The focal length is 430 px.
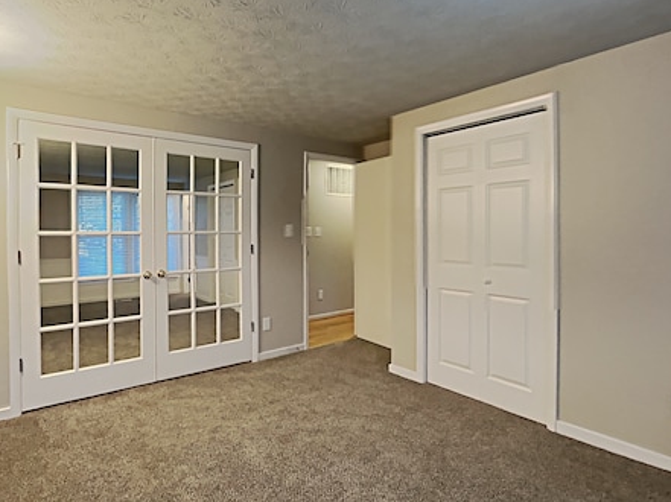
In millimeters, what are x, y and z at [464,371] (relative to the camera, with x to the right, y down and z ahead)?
(974, 931, 3396)

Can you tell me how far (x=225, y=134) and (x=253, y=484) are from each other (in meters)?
2.87

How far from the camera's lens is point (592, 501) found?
2108mm

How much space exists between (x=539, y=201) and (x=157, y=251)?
2842mm

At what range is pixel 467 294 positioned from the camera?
11.1 feet

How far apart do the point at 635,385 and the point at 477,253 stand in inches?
47.9

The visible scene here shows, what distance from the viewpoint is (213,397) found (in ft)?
10.4

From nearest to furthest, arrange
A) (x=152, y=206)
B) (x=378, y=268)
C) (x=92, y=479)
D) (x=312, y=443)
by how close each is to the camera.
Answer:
1. (x=92, y=479)
2. (x=312, y=443)
3. (x=152, y=206)
4. (x=378, y=268)

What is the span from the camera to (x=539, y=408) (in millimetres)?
2959

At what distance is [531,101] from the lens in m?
2.94

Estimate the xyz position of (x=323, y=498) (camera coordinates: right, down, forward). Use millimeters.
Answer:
(-65, 1168, 2018)

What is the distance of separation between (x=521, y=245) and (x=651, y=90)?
1.09 metres

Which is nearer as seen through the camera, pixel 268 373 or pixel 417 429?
pixel 417 429

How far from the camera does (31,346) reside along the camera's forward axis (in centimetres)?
285

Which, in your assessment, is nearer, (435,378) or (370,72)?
(370,72)

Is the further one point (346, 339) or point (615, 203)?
point (346, 339)

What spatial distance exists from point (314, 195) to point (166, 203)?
297 centimetres

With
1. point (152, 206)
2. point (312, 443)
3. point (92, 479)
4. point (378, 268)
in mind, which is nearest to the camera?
point (92, 479)

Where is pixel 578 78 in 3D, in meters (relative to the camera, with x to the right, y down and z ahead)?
(1.44, -1.03, 2.75)

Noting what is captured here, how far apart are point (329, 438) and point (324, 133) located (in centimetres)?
299

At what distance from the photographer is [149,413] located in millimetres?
2865

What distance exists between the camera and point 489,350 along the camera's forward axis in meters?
3.24

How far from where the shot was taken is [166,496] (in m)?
1.96
